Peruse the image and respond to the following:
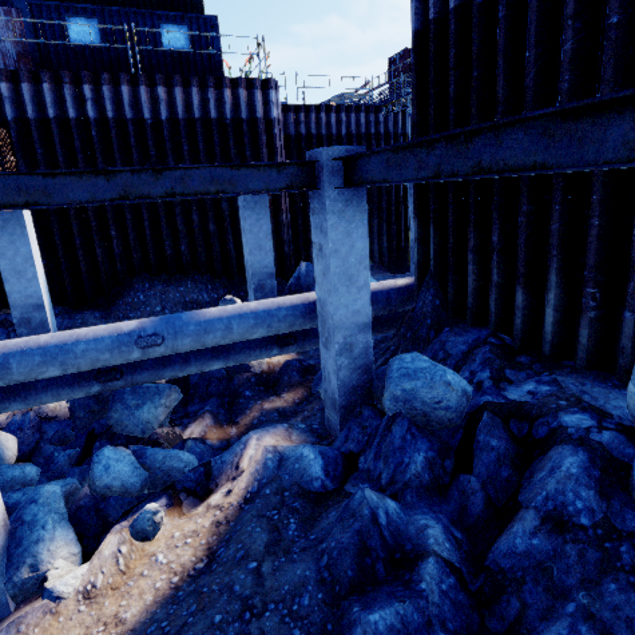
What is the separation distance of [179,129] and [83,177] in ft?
32.1

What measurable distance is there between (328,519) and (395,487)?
832 mm

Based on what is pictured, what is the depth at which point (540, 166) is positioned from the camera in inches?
110

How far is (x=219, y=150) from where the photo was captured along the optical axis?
13.9 metres

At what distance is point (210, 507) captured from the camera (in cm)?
591

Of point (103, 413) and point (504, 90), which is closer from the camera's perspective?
point (504, 90)

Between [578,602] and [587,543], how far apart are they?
44 cm

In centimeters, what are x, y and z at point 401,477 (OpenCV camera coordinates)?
(96, 181, 491)

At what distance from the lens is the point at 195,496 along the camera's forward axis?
651 cm

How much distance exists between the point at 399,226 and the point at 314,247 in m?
16.4

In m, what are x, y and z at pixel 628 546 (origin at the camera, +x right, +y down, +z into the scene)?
(2.33, 1.70, 3.22)

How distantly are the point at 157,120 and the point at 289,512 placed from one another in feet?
41.1

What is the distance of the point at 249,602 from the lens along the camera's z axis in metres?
3.97

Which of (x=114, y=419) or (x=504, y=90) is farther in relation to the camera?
(x=114, y=419)

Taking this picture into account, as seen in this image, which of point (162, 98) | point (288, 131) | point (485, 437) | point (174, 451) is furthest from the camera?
point (288, 131)

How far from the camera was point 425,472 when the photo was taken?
15.9 ft

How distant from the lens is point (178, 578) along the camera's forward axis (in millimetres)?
4918

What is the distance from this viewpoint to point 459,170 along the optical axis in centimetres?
352

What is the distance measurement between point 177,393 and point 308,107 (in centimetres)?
1482

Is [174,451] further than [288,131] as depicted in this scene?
No

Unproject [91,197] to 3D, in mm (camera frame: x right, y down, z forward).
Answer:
(-2535, -1361, 4806)

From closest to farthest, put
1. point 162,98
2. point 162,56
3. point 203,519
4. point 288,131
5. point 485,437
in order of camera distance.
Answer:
point 485,437
point 203,519
point 162,98
point 162,56
point 288,131

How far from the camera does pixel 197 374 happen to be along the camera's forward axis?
33.7ft
